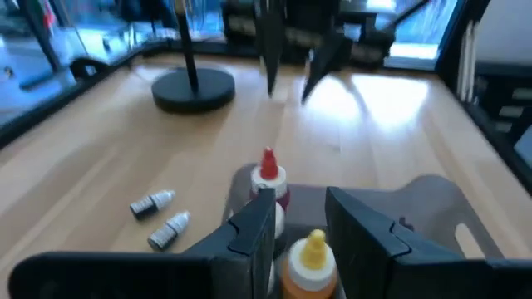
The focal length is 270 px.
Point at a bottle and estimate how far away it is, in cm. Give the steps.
Location: (268, 174)
Edge pixels: (251, 178), (286, 179)
Size in pixels = sqrt((286 - 251)**2 + (179 - 178)**2) = 35 px
Real size ~ 2.7 cm
Depth = focal length * real size / size in pixels = 270 * 2.7 / 35 = 20.8 cm
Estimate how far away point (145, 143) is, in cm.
41.0
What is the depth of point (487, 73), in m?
0.607
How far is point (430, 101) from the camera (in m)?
0.537
